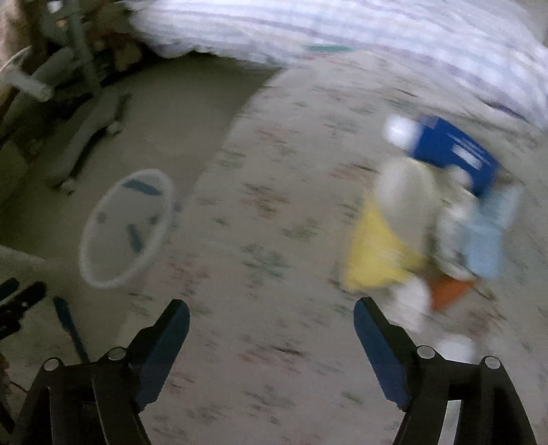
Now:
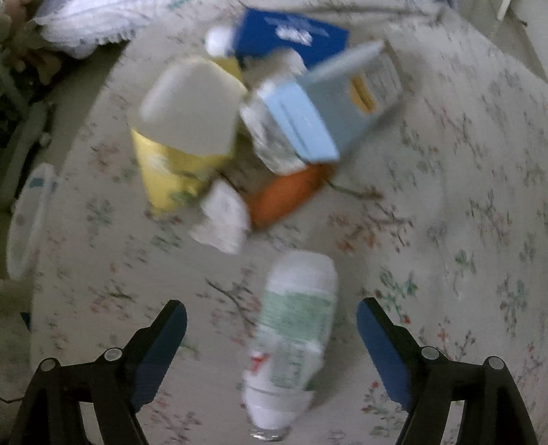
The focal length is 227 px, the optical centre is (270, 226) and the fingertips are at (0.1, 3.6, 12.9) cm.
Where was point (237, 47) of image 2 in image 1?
[419, 148]
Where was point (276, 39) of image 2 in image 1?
[456, 157]
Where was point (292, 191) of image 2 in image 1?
[456, 292]
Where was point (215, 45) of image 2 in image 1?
[401, 137]
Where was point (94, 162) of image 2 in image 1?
[251, 202]
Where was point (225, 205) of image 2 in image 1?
[417, 296]
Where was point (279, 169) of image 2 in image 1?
[455, 275]
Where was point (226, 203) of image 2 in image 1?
[417, 294]
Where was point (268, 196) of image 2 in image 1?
[442, 293]
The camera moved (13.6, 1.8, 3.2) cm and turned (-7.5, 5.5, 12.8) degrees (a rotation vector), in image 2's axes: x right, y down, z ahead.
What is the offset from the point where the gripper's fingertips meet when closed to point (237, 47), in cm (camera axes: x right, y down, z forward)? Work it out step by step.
Same point in image 1: (419, 148)
Lens distortion: too large to triangulate
Depth: about 14.2 cm
Right of the camera: about -2.7 cm
Down from the camera: about -14.7 cm
From the fingertips = (right, down, depth) - fingertips = (-2.7, -14.7, 14.2) - (0.1, 3.6, 12.9) = (-2.8, -18.3, 1.3) cm
Would closing now pinch that exact spot? no
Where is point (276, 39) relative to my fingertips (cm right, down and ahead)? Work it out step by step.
Same point in image 1: (456, 157)
Lens distortion: too large to triangulate
Depth: about 13.6 cm
Right of the camera: about 0.5 cm
Down from the camera: about -14.9 cm
From the fingertips = (right, down, depth) - fingertips = (0.5, -14.9, 13.6) - (0.1, 3.6, 12.9) = (0.4, -18.5, 0.7) cm
Would closing now pinch that exact spot? no
